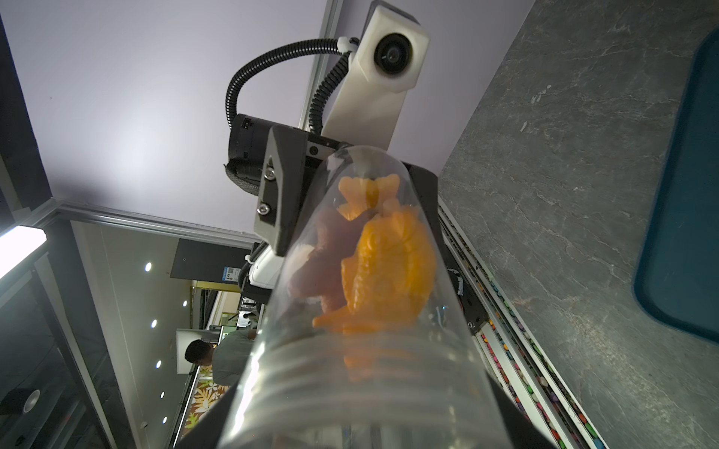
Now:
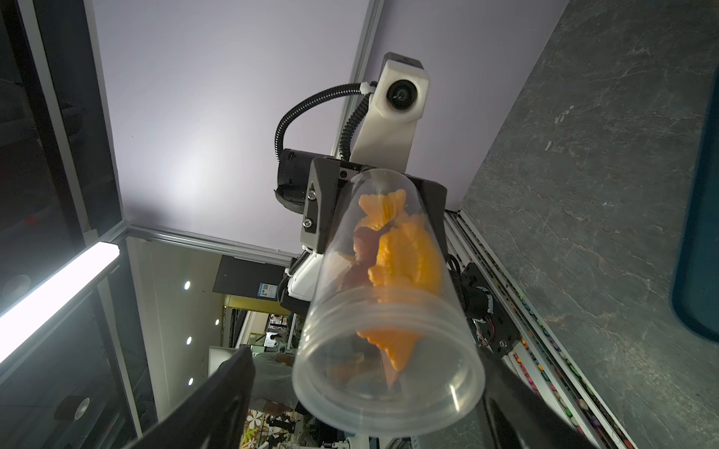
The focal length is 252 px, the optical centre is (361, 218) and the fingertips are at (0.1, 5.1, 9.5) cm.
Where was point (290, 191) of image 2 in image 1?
[244, 167]
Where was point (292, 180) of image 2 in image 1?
[247, 153]
